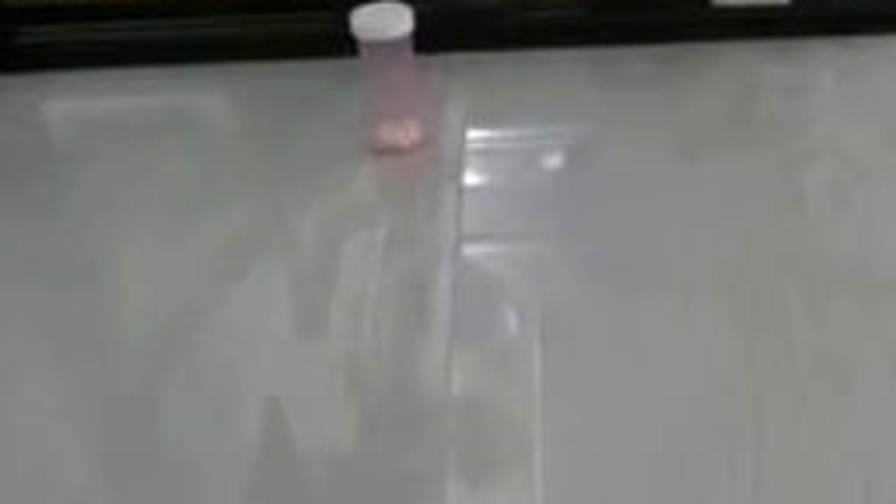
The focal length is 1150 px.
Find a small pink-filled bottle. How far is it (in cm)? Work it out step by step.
Position in the image: (383, 22)
Endpoints: (381, 1), (396, 151)
Size in the image = √((396 − 381)² + (151 − 1)²) = 151 px
Physical size ≈ 6.4 cm
Depth = focal length × physical size / size in the image = 1150 × 6.4 / 151 = 48.7 cm
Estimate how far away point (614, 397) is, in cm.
38.0
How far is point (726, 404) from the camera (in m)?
0.376
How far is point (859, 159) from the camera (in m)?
0.503
